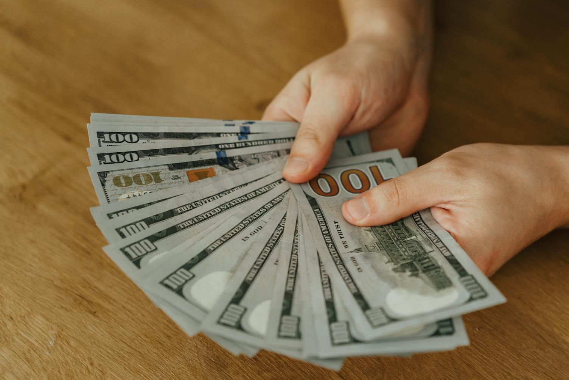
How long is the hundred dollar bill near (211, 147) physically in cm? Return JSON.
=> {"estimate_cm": 16.2}
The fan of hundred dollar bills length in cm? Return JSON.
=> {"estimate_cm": 22.1}
